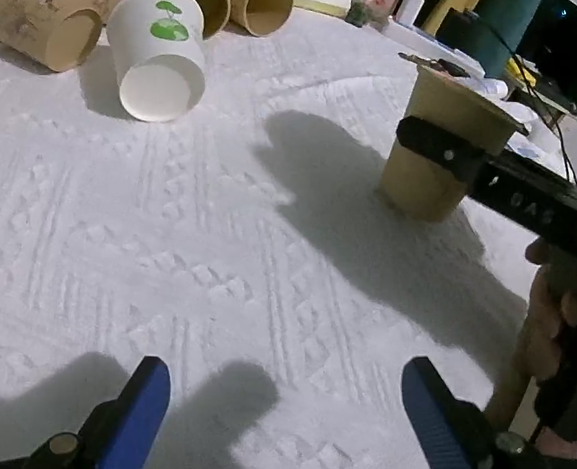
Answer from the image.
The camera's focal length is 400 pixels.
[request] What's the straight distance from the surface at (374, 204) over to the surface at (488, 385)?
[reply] Roughly 137 mm
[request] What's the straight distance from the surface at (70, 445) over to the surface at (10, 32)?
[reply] Roughly 297 mm
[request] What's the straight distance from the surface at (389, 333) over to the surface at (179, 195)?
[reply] Roughly 131 mm
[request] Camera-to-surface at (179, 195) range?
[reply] Roughly 206 mm
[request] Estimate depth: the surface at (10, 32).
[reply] Roughly 215 mm
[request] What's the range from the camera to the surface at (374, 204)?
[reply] Roughly 262 mm
